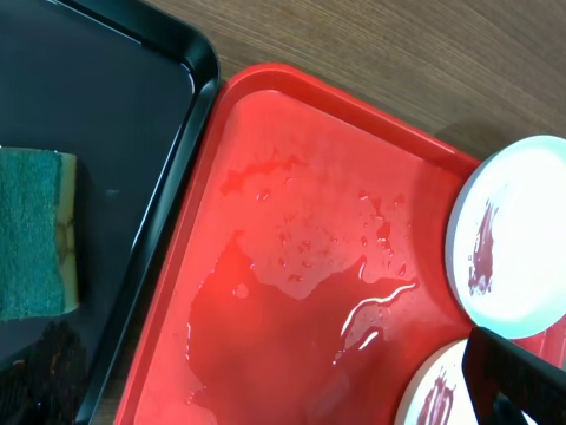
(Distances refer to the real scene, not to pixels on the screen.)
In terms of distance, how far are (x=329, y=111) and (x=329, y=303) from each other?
14.7 centimetres

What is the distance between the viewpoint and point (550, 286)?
1.238 ft

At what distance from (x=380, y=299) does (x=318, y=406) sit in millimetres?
96

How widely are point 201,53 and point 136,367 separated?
7.66 inches

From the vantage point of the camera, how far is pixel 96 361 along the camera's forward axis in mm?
231

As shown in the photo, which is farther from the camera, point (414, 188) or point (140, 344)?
point (414, 188)

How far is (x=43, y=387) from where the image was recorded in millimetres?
79

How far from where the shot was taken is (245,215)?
0.27m

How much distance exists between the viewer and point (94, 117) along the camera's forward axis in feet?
0.76

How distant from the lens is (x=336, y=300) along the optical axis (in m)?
0.30

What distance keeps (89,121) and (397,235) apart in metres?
0.24

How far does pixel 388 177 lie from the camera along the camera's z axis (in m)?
0.32

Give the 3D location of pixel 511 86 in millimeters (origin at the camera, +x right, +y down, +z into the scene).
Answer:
(224, -123, 377)

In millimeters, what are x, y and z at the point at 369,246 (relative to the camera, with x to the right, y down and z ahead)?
(70, 27, 310)

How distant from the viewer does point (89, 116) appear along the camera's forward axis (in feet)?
0.76

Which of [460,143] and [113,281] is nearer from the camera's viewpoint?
[113,281]

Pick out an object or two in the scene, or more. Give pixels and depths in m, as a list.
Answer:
- green sponge [12, 234]: 0.198 m
- black tray [73, 96]: 0.227 m

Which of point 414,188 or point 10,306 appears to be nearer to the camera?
point 10,306
